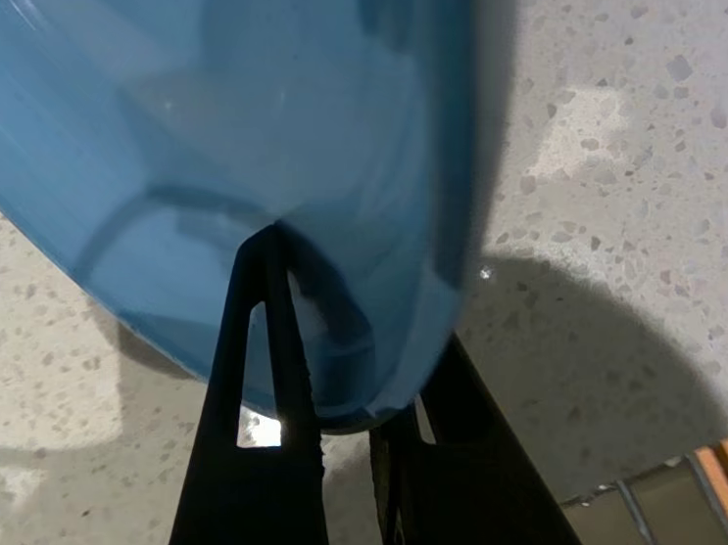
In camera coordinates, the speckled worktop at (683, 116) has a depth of 0.154 metres.
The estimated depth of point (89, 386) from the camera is 0.178 metres.
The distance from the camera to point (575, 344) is 0.161 metres.
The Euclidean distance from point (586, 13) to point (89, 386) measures 0.164 metres.
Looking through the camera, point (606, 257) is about 0.158 metres away.
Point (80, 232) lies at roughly 0.168 metres from the camera.
